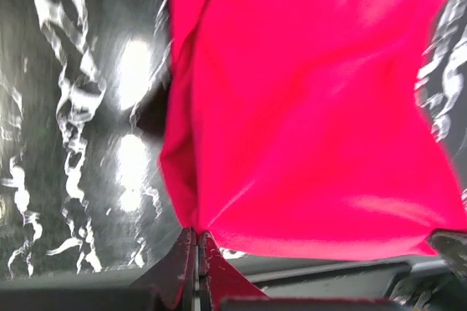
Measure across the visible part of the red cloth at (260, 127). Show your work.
Physical size ≈ 18.1 cm
Edges: (167, 127), (429, 127)
Size in pixels = 429 - 167 = 262 px
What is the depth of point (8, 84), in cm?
18.3
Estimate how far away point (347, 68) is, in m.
0.228
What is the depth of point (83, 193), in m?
0.227
